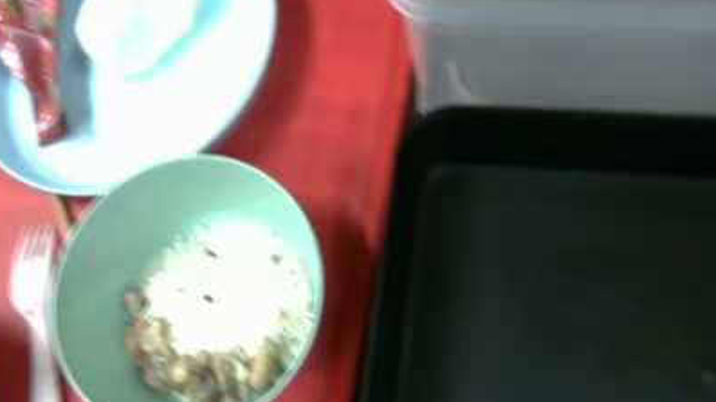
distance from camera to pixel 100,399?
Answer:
Estimated at 8.9 in.
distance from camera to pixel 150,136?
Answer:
Estimated at 12.2 in.
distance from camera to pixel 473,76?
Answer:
Estimated at 9.4 in.
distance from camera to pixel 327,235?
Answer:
Estimated at 11.1 in.
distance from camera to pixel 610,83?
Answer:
Estimated at 8.9 in.
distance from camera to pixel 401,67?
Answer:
Estimated at 11.7 in.
